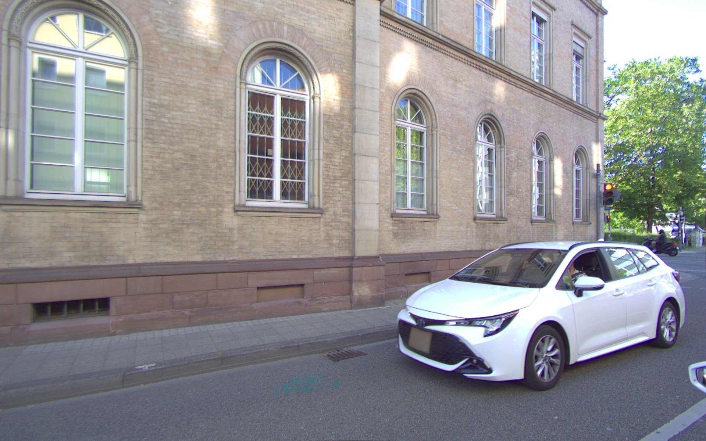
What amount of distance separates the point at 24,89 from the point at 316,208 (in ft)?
14.4

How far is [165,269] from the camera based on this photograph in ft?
17.7

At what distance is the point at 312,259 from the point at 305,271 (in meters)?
0.24

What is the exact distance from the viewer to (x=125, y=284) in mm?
5145

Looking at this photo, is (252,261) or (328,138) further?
(328,138)

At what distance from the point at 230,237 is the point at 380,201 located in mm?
3215

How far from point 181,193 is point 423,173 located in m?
5.49

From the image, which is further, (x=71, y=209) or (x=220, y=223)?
(x=220, y=223)

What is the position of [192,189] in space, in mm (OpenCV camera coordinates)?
(-2549, -508, 5669)

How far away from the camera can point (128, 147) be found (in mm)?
5258

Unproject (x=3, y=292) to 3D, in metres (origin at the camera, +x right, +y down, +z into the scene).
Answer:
(-4.39, 0.84, 4.52)

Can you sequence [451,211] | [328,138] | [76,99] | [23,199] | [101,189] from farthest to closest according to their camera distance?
[451,211] > [328,138] > [101,189] > [76,99] > [23,199]

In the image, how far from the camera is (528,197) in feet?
37.7

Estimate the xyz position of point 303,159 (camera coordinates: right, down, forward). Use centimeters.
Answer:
(-97, -113, 673)

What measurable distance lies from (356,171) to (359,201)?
555 mm

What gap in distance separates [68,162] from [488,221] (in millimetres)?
9275

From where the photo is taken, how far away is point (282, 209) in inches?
248

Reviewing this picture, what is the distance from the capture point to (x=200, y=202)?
5.70 meters

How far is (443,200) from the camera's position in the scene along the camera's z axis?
895 centimetres

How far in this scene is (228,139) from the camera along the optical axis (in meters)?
5.91

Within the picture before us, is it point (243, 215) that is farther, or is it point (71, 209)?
point (243, 215)

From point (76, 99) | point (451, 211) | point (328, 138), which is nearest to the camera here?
point (76, 99)

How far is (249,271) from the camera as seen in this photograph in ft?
19.6
